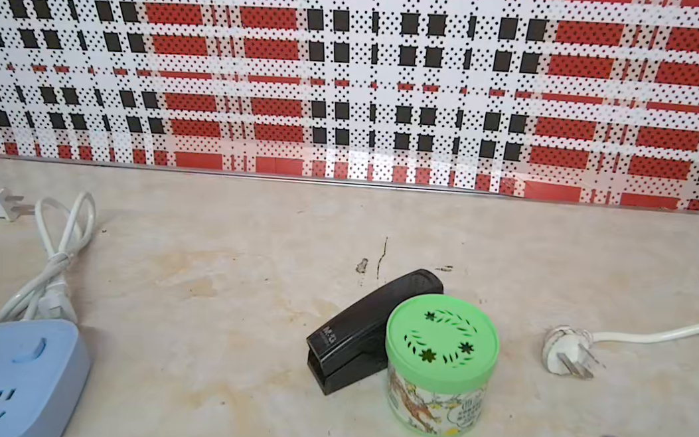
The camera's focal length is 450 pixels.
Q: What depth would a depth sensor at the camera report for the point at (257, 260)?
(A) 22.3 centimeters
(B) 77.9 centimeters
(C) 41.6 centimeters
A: C
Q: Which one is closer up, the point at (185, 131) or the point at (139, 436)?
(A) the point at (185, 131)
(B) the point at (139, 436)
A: B
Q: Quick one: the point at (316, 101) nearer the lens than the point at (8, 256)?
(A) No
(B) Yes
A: A
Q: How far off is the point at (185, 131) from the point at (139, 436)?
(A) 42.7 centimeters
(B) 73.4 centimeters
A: A
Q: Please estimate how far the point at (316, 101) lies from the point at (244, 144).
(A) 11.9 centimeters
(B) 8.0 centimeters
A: A
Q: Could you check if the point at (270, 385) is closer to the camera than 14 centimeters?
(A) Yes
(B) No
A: B
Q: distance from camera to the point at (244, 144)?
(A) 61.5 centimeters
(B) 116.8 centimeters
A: A
